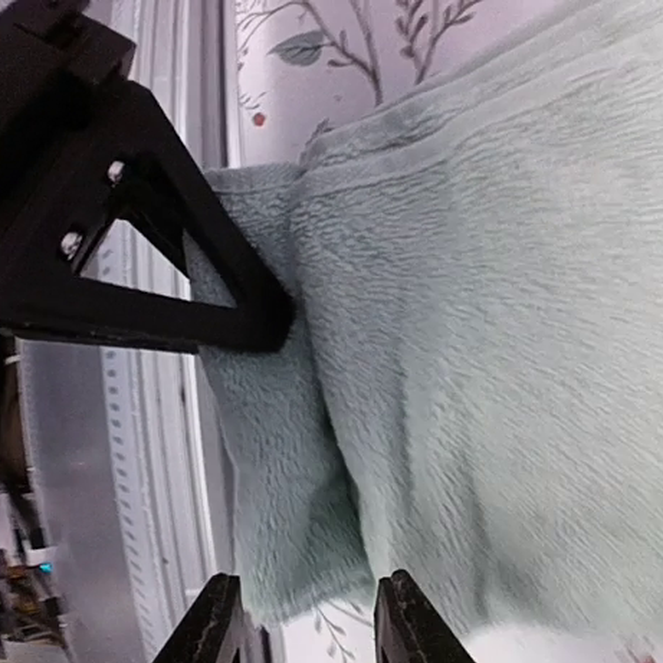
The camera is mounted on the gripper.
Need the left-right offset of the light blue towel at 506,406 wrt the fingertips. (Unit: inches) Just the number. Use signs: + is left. -1.8
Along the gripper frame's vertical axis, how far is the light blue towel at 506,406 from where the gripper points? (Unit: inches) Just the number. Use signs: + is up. 1.2
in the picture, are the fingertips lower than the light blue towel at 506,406 yes
